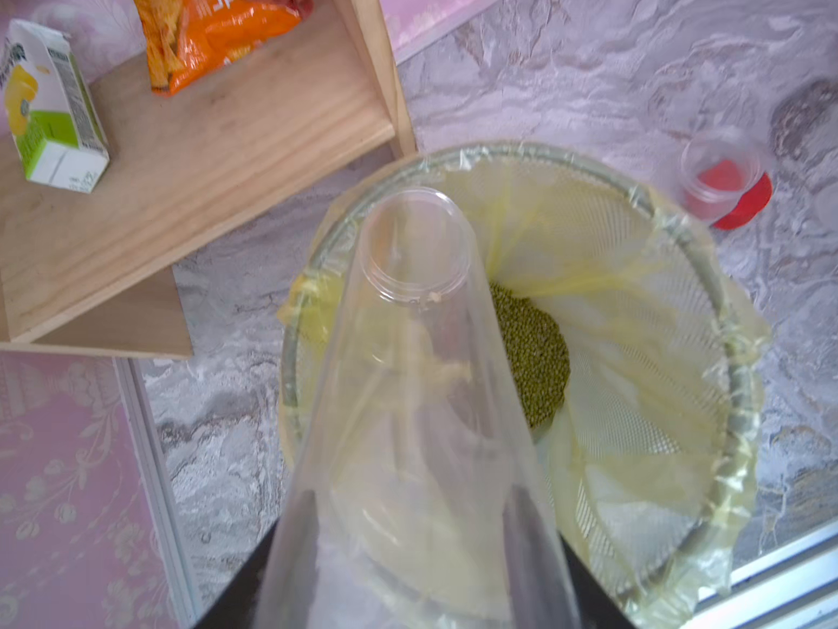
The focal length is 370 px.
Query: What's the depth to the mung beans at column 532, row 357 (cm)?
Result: The mung beans at column 532, row 357 sits about 39.9 centimetres away.
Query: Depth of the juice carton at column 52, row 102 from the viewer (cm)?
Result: 29.6 centimetres.
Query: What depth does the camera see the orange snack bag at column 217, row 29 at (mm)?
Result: About 286 millimetres.
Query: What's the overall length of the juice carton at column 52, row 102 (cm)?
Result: I'd put the juice carton at column 52, row 102 at 14.8 centimetres.
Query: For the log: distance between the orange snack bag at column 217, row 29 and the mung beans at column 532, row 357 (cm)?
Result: Close to 40.0 centimetres.
